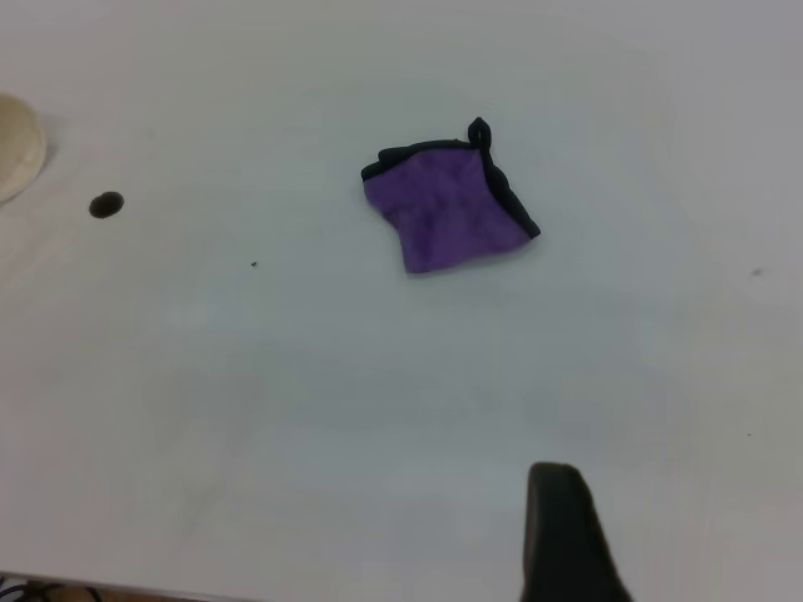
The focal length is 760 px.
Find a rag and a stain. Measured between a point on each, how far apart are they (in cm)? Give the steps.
Rag: pixel (446, 213), depth ~ 59.3 cm
Stain: pixel (107, 205), depth ~ 63.6 cm
Difference in the image plane ~ 27.8 cm
Depth difference = 63.6 - 59.3 = 4.3 cm
Distance = sqrt(difference in the image plane**2 + depth difference**2) = sqrt(27.8**2 + 4.3**2) = 28.1 cm
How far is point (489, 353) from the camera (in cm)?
53.2
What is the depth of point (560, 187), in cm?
60.7
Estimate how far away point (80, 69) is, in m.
0.732
